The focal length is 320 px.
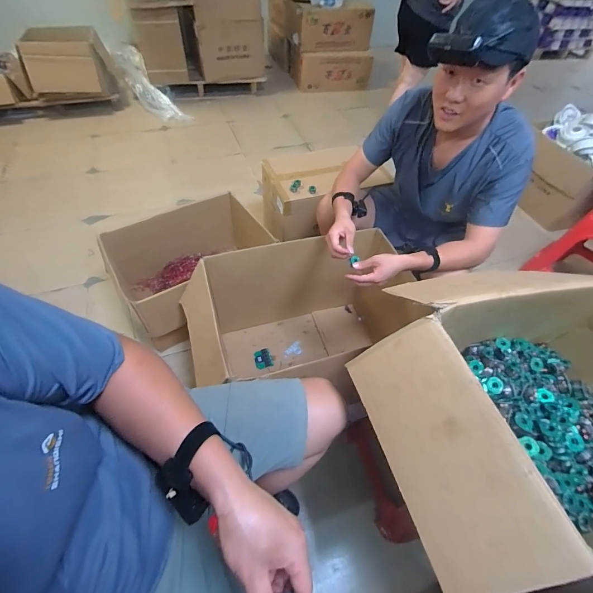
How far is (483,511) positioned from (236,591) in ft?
1.243

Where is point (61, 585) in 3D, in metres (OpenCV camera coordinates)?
(-0.208, 0.255, 0.279)

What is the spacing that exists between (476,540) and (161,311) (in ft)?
3.546

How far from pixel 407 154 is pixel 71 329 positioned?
1067mm

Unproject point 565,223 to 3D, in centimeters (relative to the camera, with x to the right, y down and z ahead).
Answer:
(170.1, -46.1, 200.0)

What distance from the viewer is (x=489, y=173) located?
2.900 ft

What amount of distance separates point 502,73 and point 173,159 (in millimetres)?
2363

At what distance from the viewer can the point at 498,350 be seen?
0.757 m

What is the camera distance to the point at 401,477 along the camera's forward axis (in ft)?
1.547

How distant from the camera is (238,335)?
144.0 centimetres

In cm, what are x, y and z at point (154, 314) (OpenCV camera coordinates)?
(-51.9, 6.4, 115.8)

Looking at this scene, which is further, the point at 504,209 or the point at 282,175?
the point at 282,175

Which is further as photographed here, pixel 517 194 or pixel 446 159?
pixel 446 159

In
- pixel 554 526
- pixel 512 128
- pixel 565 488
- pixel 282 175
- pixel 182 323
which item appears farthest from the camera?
pixel 282 175

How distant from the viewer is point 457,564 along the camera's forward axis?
0.401 m

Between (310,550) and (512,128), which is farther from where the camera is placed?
(310,550)

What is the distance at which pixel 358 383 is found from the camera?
1.786 ft

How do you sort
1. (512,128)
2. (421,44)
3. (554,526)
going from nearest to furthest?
(554,526) < (512,128) < (421,44)

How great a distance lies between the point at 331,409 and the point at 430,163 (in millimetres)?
805

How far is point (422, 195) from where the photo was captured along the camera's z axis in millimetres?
1077

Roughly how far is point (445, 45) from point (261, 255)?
754mm

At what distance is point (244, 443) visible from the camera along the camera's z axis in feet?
1.788

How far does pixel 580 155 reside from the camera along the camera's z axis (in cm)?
184.1
